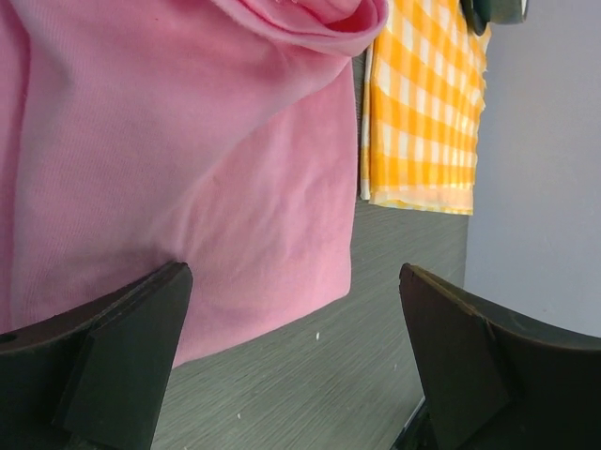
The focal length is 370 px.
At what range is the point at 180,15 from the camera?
0.403 ft

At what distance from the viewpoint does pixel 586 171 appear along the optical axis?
0.595 m

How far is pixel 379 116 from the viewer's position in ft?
0.952

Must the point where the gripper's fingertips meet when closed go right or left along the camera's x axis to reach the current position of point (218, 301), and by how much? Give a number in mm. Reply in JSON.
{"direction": "left", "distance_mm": 32}

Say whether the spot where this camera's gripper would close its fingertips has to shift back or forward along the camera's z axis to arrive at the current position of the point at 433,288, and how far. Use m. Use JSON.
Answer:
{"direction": "back", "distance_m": 0.035}

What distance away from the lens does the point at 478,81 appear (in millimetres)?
589

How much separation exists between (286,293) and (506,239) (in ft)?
2.019

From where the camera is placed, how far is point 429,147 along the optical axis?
1.380 ft

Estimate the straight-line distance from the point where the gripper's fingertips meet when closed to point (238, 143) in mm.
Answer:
59

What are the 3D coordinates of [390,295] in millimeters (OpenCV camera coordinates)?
(89, 69, 370)

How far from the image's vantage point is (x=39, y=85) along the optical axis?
0.331 feet

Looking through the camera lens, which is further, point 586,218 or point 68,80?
point 586,218

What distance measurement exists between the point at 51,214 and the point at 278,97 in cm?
9.8

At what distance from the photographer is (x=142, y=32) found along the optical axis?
11.5 cm

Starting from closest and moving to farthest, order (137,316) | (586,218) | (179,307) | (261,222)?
(137,316), (179,307), (261,222), (586,218)

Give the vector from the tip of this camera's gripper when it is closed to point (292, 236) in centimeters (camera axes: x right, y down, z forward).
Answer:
(-0.1, -1.3, 3.7)

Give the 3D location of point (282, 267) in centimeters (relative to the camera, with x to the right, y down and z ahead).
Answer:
(-0.9, 2.0, 18.2)

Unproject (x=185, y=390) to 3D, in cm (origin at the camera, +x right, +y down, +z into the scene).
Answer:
(-5.2, 7.4, 16.6)

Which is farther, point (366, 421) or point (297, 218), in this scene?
point (366, 421)

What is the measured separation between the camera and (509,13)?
48.4 centimetres

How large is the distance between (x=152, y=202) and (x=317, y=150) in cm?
10.6

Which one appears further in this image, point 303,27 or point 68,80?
point 303,27

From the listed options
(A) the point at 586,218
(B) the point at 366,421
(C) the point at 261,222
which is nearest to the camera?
(C) the point at 261,222

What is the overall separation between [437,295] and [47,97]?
0.411 ft

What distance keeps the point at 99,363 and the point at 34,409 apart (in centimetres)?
2.0

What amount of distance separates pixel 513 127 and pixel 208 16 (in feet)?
2.176

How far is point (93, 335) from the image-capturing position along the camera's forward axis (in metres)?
0.080
